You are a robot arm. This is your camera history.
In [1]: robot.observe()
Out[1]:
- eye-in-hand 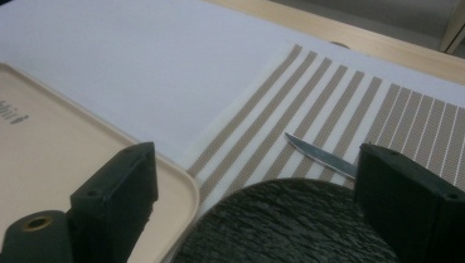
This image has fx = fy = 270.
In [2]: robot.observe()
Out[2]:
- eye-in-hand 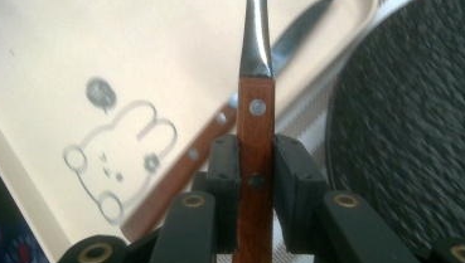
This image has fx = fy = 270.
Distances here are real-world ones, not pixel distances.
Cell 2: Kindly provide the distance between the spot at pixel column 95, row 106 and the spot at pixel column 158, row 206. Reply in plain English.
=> The vector from the spot at pixel column 95, row 106 to the spot at pixel column 158, row 206 has a length of 9.5 cm.
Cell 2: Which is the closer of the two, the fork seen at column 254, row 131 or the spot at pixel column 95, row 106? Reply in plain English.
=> Between the spot at pixel column 95, row 106 and the fork seen at column 254, row 131, the nearer to the camera turns out to be the fork seen at column 254, row 131.
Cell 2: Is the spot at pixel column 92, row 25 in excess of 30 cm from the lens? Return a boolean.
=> False
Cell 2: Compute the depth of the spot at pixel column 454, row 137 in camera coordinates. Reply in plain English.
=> The estimated depth of the spot at pixel column 454, row 137 from the camera is 14.2 cm.
